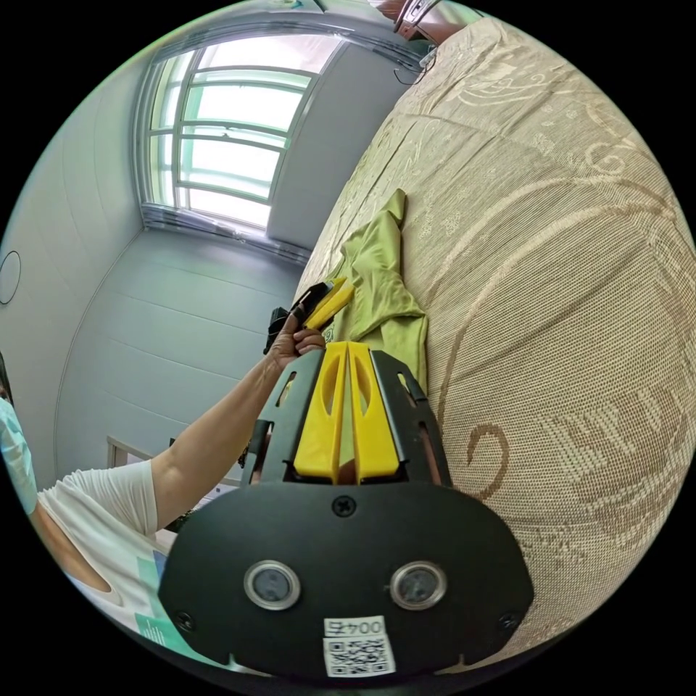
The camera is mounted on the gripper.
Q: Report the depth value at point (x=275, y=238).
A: 2403 mm
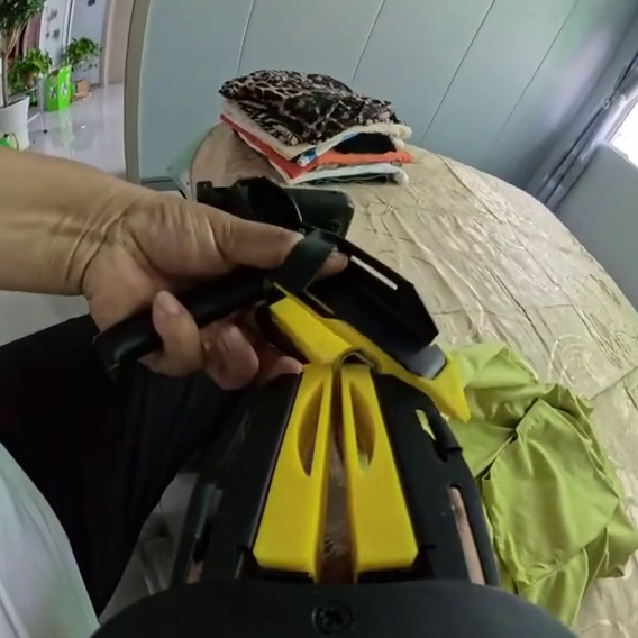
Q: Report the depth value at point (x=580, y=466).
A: 391 mm
